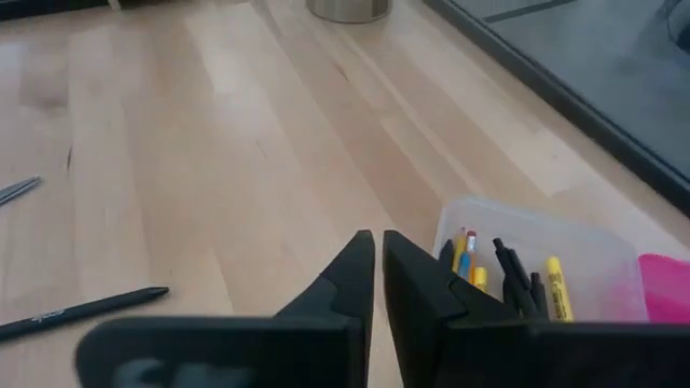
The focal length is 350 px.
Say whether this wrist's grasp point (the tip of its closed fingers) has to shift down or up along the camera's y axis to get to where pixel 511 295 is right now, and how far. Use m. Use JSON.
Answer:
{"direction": "down", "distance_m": 0.053}

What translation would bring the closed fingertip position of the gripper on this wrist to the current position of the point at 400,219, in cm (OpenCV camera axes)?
(3.6, 0.4, 18.2)

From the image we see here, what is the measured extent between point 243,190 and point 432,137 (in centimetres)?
19.0

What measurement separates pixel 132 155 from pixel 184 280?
5.63 inches

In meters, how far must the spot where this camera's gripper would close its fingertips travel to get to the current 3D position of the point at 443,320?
0.050

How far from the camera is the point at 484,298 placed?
0.213 feet

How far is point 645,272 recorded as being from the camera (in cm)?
25.7

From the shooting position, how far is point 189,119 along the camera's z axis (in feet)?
1.153

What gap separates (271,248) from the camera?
27.0cm

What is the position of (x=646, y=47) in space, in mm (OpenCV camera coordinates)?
(1843, -884, 2120)

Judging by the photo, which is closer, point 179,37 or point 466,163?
point 466,163

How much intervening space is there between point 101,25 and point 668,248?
654mm

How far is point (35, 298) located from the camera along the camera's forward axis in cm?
23.9

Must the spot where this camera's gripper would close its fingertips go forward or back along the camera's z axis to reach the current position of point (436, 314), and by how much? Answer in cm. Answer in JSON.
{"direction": "back", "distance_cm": 4.6}

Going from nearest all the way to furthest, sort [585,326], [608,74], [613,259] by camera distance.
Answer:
[585,326] → [613,259] → [608,74]

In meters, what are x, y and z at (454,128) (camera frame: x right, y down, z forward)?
(0.113, -0.066, 0.361)

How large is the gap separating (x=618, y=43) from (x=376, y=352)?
2726mm

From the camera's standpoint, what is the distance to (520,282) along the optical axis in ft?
0.803

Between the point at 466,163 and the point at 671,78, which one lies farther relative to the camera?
the point at 671,78

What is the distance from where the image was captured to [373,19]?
1.573 ft

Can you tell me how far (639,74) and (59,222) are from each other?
2.608 metres

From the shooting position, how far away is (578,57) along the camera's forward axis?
2.020 m

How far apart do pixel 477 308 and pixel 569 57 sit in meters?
2.479

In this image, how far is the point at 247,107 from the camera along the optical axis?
36.6cm

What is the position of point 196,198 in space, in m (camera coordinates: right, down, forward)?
(-0.125, 0.005, 0.295)

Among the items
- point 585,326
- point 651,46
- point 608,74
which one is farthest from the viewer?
point 651,46

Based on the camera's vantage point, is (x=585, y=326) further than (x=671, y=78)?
No
